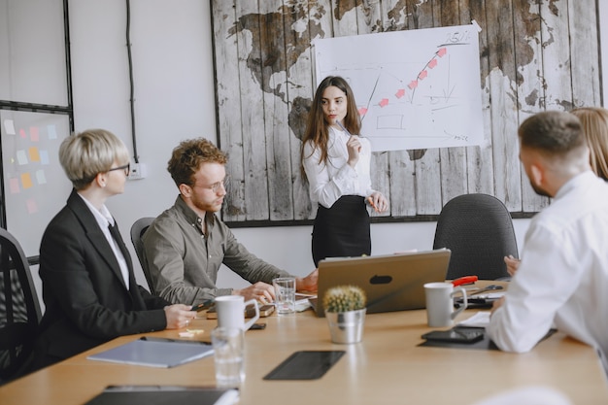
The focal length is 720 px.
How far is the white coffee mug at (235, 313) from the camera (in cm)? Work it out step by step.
Edge pixels: (216, 313), (259, 313)
True size ≈ 10.9 cm
Size in pixels = 259 - 216 = 43 px
Depth = focal length × true size / size in pixels = 720 × 10.9 / 43 = 182.5 cm
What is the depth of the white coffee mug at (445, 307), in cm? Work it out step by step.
Edge pixels: (445, 282), (445, 327)
True size ≈ 11.5 cm
Size in pixels = 327 - 282 = 45 px
Depth = focal length × true size / size in pixels = 720 × 11.5 / 45 = 184.0 cm
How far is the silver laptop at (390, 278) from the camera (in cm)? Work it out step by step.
Edge pixels: (317, 289), (446, 277)
True size ≈ 35.9 cm
Size in pixels = √((446 - 317)² + (289 - 277)²) = 130 px
Depth = focal length × true size / size in pixels = 720 × 35.9 / 130 = 198.8 cm
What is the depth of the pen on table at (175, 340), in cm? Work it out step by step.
Edge pixels: (139, 338), (211, 343)
True size ≈ 18.2 cm
Size in pixels = √((211 - 139)² + (343 - 338)²) = 72 px
Depth = focal length × true size / size in pixels = 720 × 18.2 / 72 = 182.0 cm
